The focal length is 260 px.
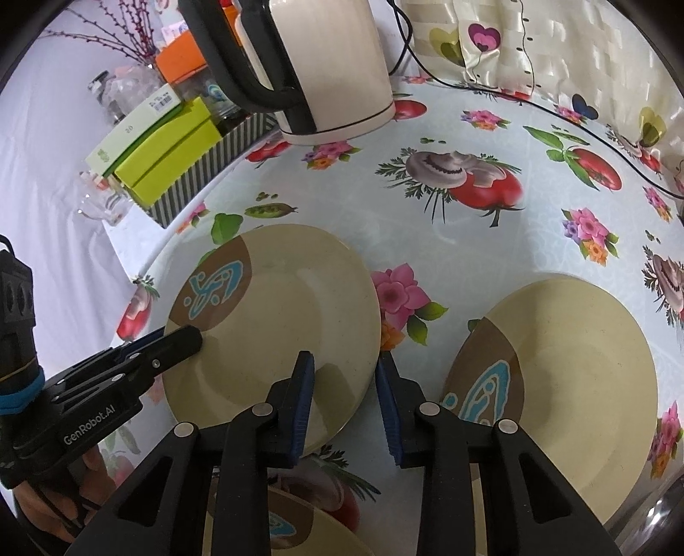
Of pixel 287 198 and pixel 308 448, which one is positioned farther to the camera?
pixel 287 198

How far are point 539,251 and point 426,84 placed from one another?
1.054 feet

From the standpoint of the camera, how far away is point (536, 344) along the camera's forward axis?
10.3 centimetres

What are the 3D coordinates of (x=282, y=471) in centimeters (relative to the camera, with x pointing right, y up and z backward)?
(-3.3, -10.0, -11.8)

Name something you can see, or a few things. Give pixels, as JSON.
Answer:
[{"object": "cable", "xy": [491, 89]}]

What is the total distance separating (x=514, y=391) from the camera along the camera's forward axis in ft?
0.322

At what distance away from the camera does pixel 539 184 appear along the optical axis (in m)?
0.158

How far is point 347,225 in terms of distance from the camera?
184 mm

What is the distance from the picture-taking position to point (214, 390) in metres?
0.139

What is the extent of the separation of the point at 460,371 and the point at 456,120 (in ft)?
0.859

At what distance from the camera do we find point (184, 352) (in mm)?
140

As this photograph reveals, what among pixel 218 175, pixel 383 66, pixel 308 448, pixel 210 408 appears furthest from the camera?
pixel 218 175

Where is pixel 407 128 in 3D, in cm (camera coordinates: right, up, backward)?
(7.0, 17.1, -23.2)

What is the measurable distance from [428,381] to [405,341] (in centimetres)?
2.5

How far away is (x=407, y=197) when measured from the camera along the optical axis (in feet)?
0.600

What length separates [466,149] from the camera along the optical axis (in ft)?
0.641

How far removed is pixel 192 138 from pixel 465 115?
344 mm
